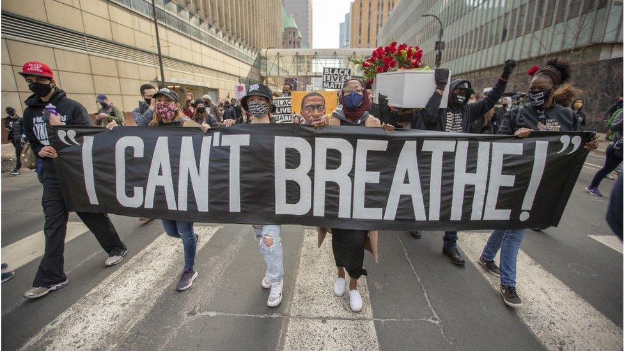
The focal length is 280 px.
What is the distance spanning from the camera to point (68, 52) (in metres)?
13.5

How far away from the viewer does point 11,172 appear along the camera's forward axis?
805cm

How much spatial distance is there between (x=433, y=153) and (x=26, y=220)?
6.26 m

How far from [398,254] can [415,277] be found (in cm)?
51

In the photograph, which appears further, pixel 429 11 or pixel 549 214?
pixel 429 11

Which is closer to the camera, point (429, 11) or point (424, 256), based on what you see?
point (424, 256)

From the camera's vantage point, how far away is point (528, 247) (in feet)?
12.0

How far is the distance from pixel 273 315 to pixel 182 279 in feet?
3.58

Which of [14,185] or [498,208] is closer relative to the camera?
[498,208]

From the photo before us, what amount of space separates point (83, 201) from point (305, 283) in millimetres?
2516

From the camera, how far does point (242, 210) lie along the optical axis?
2721 millimetres

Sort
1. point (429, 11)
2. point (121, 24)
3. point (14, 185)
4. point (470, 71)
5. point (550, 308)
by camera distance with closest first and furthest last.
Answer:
point (550, 308) < point (14, 185) < point (121, 24) < point (470, 71) < point (429, 11)

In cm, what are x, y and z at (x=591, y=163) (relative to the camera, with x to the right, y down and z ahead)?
(901, -39, 893)

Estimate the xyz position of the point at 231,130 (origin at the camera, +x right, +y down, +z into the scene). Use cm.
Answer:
(-78, -44, 271)

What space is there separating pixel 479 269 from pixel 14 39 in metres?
17.3

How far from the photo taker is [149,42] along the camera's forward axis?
65.3 ft

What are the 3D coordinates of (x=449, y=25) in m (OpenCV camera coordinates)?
(18.57, -20.17, 37.28)

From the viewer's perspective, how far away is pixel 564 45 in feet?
59.3

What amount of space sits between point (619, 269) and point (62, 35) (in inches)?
789

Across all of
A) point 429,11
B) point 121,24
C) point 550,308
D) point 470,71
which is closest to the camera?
point 550,308

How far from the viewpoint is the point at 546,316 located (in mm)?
2443

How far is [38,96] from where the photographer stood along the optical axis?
2.84 meters

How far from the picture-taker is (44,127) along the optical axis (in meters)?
2.83
